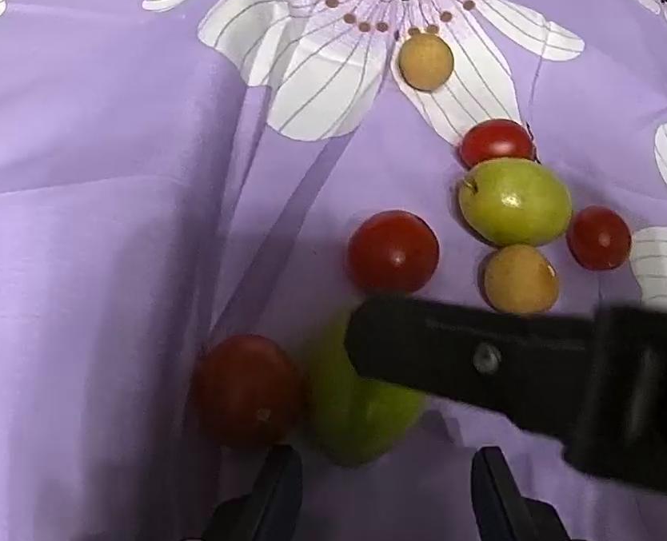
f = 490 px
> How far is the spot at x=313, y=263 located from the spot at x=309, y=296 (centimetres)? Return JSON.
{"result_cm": 1.1}
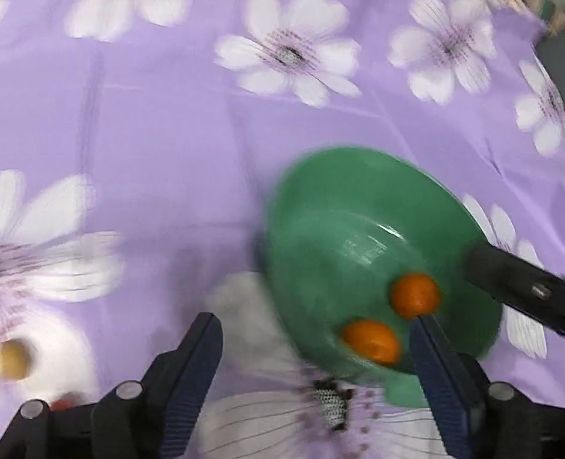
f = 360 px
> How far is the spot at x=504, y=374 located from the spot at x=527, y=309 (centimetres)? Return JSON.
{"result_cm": 24.6}
